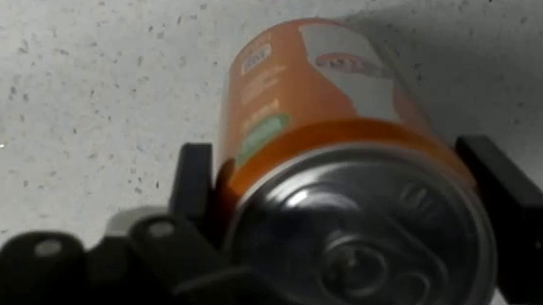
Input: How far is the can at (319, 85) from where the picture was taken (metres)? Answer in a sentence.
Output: The depth of the can at (319, 85) is 0.16 metres.
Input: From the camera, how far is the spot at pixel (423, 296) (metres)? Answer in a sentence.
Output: Along the camera's viewing axis, the spot at pixel (423, 296) is 0.14 metres out.
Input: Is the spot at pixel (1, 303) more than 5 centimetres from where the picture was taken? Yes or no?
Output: Yes
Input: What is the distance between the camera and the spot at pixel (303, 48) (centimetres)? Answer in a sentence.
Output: In camera coordinates, the spot at pixel (303, 48) has a depth of 18 centimetres.
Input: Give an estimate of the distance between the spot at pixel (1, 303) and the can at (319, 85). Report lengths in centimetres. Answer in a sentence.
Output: The 3D distance between the spot at pixel (1, 303) and the can at (319, 85) comes to 8 centimetres.
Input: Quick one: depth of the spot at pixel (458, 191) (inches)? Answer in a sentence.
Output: The camera is separated from the spot at pixel (458, 191) by 5 inches.
